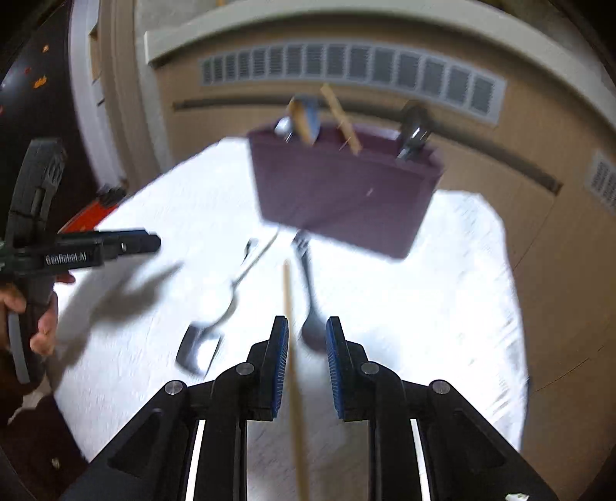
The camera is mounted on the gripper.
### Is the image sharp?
No, it looks somewhat soft and blurry.

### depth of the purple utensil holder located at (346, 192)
20.5cm, roughly.

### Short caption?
Gripper above utensils on a white table

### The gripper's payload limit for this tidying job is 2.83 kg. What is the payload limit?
The payload limit is 2.83 kg.

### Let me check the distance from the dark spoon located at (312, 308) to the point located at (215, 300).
About 8.6cm, straight-line.

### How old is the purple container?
I can't tell its age from a photo.

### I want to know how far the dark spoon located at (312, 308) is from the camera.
About 19.5cm from the camera.

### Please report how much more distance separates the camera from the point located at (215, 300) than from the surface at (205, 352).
3.5cm.

